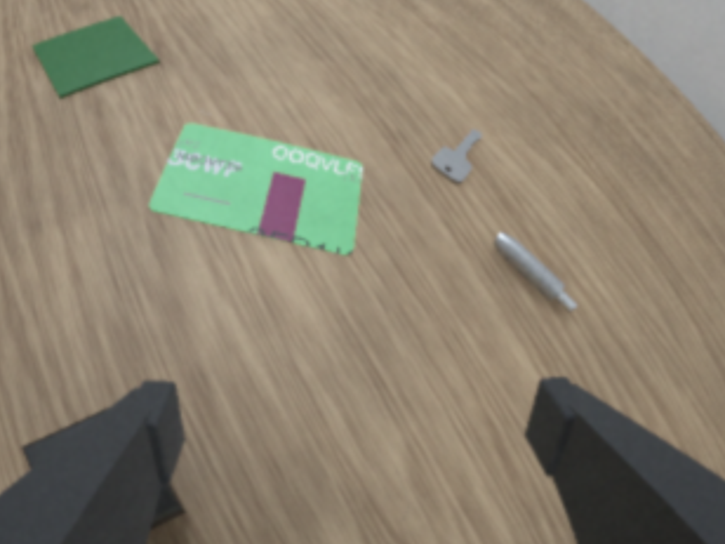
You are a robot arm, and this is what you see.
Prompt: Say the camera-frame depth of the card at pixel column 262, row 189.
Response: Maybe 0.202 metres.

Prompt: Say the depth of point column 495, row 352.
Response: Maybe 0.196 metres.

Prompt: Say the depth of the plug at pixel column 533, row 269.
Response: Maybe 0.213 metres.

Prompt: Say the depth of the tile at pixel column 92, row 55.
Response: Maybe 0.216 metres.

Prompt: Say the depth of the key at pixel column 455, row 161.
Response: Maybe 0.244 metres.

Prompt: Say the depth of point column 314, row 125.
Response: Maybe 0.233 metres.

